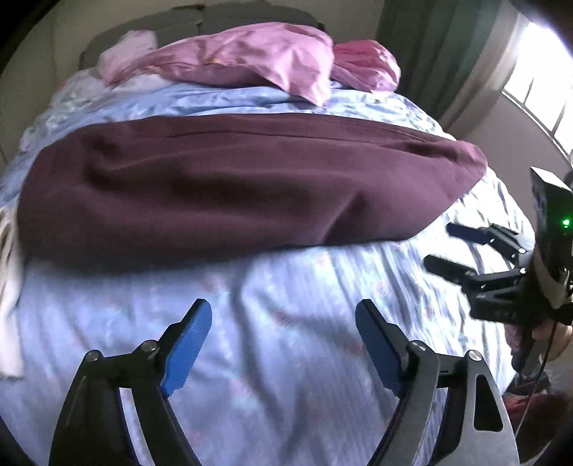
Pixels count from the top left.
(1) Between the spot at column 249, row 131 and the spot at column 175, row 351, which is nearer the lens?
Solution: the spot at column 175, row 351
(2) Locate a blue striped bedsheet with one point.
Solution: column 287, row 358
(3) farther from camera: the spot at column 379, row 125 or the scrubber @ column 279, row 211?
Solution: scrubber not visible
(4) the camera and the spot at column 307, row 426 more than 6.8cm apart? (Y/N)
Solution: Y
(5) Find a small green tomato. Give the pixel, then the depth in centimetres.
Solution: not visible
